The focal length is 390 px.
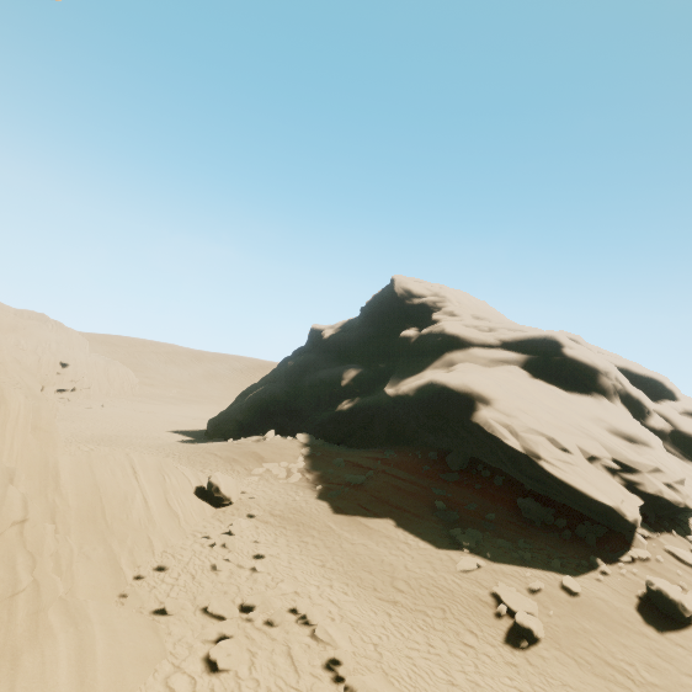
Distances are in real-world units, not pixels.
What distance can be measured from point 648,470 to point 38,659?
2333 centimetres

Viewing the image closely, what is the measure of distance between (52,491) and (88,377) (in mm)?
63660

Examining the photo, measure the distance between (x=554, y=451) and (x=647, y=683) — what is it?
9.10 meters

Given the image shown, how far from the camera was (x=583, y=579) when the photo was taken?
1433 cm

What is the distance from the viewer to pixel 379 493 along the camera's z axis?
20.5 m

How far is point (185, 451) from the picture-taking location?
29.0 meters

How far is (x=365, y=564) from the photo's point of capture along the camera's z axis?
49.2 feet

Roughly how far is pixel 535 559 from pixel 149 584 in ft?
44.6

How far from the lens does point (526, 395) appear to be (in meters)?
23.4

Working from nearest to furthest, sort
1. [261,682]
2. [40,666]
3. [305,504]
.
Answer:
[40,666] < [261,682] < [305,504]

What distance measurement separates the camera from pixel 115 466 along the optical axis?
1747cm

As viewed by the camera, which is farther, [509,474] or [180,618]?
[509,474]

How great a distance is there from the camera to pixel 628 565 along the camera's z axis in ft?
50.0

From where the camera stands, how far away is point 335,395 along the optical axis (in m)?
33.7

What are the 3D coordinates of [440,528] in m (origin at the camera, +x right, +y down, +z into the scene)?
(4.22, 8.05, 17.65)

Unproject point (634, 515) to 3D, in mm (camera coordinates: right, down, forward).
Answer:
(12219, 7104, 16483)

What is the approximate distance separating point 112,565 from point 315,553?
6.97 meters

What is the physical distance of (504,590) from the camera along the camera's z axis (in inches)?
528

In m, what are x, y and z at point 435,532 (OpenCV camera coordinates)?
(3.93, 8.06, 17.34)

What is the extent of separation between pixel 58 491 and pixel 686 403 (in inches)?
1571

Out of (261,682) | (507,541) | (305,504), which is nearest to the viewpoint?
(261,682)

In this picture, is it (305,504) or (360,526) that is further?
(305,504)

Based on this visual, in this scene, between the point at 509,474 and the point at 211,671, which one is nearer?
the point at 211,671
